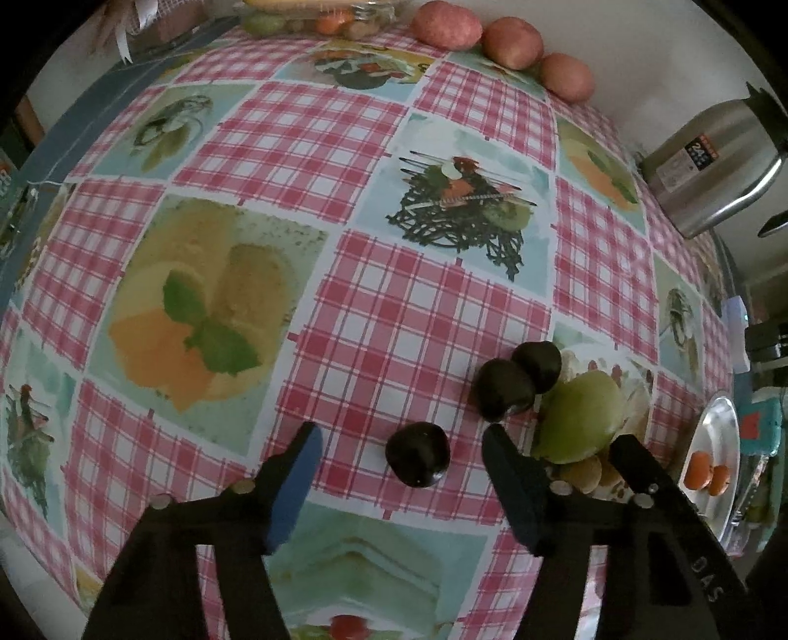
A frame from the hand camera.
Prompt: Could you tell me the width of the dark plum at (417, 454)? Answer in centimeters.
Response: Just about 2.6 cm.

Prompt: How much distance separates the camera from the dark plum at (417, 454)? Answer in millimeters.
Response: It's roughly 110 mm from the lens.

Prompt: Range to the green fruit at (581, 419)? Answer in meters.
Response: About 0.116 m.

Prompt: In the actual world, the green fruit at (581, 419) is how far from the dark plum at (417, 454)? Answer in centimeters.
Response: approx 7.6 cm

